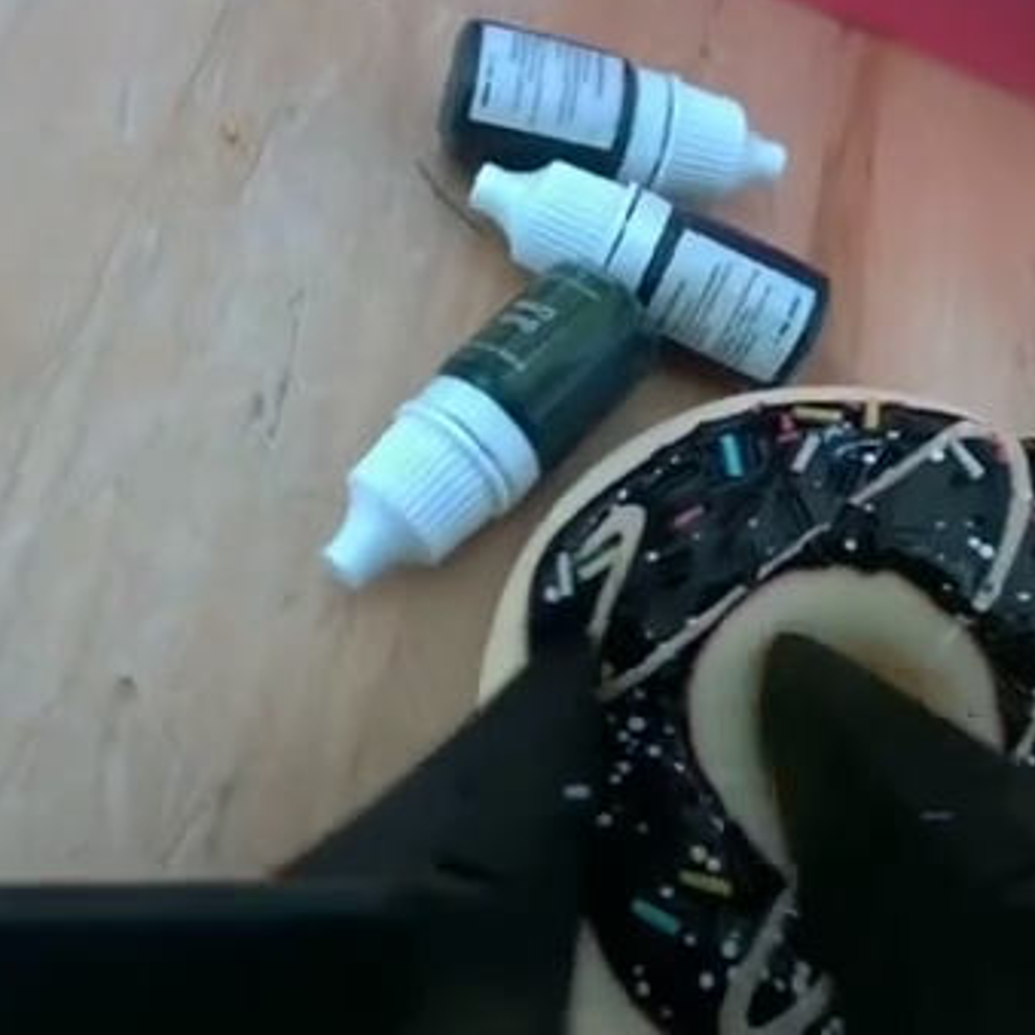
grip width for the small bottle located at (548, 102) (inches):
0.6
